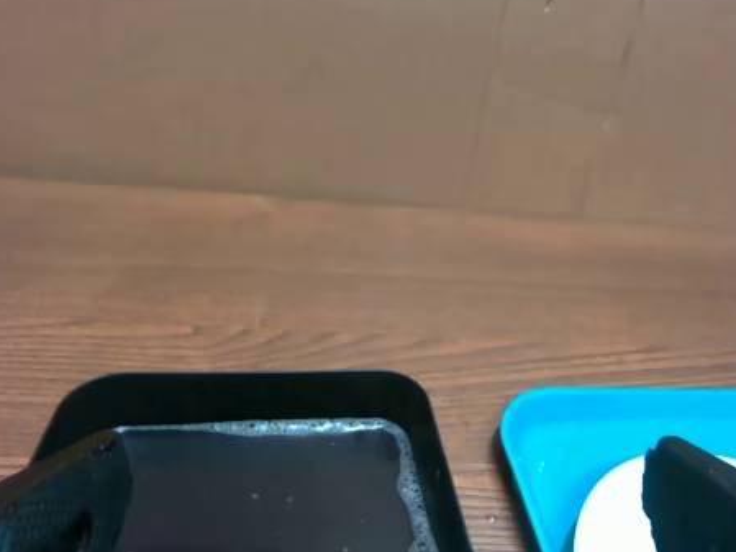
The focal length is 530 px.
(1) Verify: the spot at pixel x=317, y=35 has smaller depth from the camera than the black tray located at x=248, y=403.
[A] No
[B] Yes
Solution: [A] No
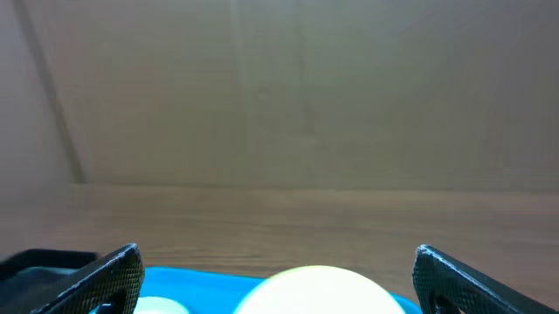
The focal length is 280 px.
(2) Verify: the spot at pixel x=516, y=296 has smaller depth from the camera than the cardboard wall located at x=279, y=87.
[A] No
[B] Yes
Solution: [B] Yes
